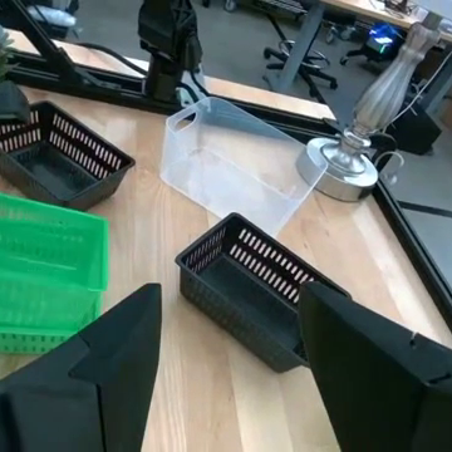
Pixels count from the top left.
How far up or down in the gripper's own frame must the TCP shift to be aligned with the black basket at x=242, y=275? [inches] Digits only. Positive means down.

6.1

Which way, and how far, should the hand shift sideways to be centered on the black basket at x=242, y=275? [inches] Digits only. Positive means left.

-1.9

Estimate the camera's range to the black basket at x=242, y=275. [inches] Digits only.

18.0

